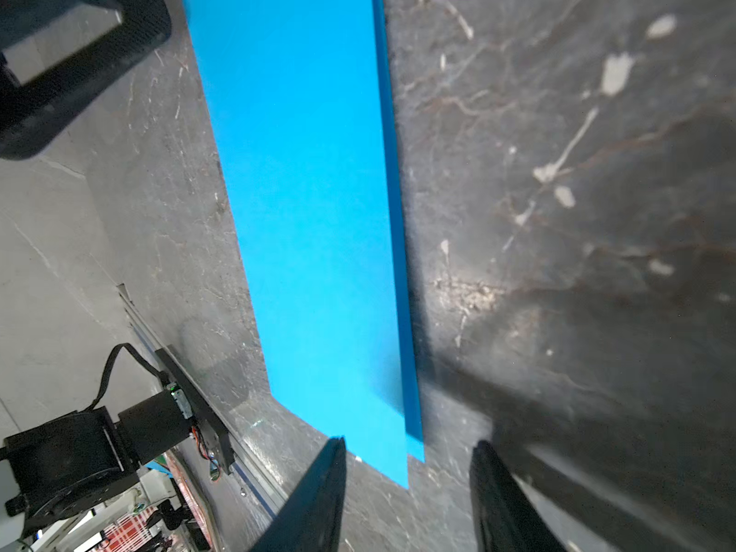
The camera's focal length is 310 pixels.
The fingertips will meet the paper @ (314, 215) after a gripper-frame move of 3 centimetres left, 6 centimetres up and 5 centimetres forward.
